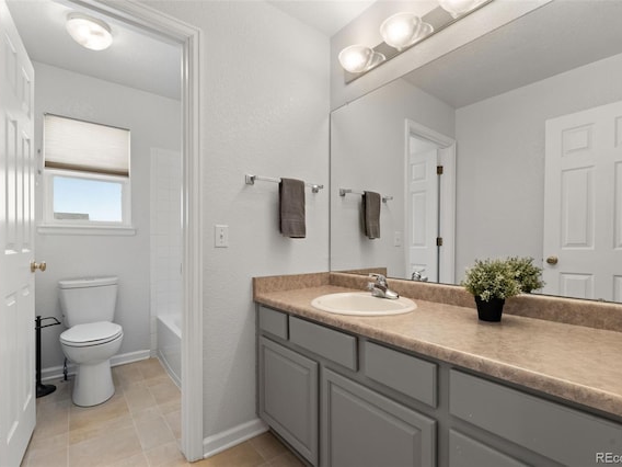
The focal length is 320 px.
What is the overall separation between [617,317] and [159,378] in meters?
2.78

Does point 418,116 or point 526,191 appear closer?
point 526,191

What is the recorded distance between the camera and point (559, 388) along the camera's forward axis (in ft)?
2.20

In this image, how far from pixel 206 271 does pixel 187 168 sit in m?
0.52

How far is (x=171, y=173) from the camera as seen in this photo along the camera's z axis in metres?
3.05

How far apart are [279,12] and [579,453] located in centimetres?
227

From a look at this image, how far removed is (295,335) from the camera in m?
1.47

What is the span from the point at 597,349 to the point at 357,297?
3.19 ft

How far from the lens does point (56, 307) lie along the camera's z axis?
2.50m

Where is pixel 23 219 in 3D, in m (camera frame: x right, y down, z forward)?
(-1.39, -0.07, 1.56)

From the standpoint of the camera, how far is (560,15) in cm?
117

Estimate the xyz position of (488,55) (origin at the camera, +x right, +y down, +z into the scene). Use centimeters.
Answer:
(77, -77, 137)

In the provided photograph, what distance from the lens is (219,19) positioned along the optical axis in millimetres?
1659

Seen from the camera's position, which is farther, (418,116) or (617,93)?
(418,116)

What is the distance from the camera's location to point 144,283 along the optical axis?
2.90 m

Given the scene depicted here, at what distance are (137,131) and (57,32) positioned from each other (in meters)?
0.87

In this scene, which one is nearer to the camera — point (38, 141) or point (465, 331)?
point (465, 331)

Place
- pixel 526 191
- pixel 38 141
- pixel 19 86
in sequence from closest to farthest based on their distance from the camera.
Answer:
pixel 526 191 < pixel 19 86 < pixel 38 141

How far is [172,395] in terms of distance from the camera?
7.35 ft

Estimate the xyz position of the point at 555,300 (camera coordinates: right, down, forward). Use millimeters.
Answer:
(894, 246, 1142)

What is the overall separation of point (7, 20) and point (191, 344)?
1.58m

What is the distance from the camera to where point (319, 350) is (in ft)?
4.35

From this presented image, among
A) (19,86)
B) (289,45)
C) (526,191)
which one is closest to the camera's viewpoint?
(526,191)
